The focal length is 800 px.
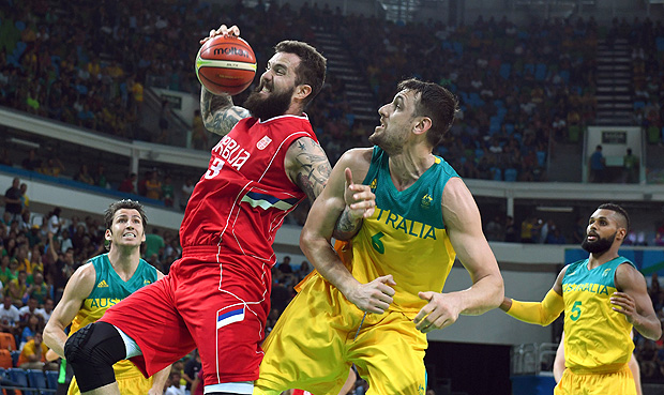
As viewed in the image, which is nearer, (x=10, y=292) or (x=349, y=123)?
(x=10, y=292)

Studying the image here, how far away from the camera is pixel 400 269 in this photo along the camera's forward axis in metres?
4.20

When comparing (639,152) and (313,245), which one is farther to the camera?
(639,152)

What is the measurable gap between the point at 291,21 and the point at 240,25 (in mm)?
1797

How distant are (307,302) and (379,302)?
25.1 inches

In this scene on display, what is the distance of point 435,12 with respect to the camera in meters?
28.5

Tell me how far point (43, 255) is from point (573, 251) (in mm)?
11905

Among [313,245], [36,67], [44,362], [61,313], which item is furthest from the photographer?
[36,67]

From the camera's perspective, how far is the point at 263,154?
4.36 meters

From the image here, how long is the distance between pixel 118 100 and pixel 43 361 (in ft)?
29.9

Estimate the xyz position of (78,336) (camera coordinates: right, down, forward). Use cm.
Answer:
(-128, 71, 403)

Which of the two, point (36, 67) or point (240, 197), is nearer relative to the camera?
point (240, 197)

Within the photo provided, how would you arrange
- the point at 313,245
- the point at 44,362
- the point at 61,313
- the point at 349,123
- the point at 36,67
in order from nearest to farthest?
the point at 313,245
the point at 61,313
the point at 44,362
the point at 36,67
the point at 349,123

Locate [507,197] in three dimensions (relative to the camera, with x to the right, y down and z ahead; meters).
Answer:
(4.77, 0.00, 21.66)

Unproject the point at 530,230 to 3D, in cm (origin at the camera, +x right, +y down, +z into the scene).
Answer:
(526, 88, 2105)

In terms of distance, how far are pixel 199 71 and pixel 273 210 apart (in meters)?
1.18

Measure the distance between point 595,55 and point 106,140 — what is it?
639 inches

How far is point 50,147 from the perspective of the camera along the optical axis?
61.0 ft

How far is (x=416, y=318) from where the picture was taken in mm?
3555

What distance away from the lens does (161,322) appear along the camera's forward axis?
13.7ft

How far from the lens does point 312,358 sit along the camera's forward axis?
162 inches

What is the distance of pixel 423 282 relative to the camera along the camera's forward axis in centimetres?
421

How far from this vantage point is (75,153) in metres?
19.1
